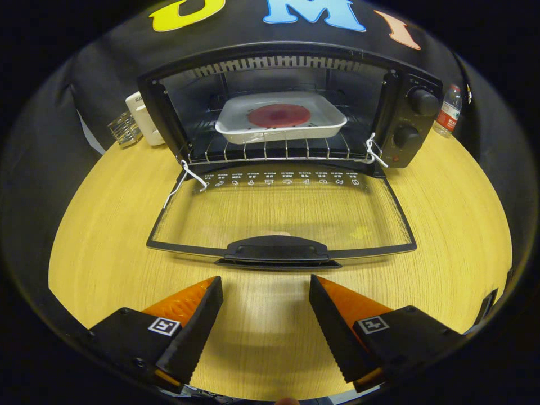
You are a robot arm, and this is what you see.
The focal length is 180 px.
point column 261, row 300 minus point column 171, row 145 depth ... -2.6 centimetres.
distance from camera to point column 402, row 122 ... 15.2 centimetres.
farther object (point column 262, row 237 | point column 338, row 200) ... Point column 338, row 200.
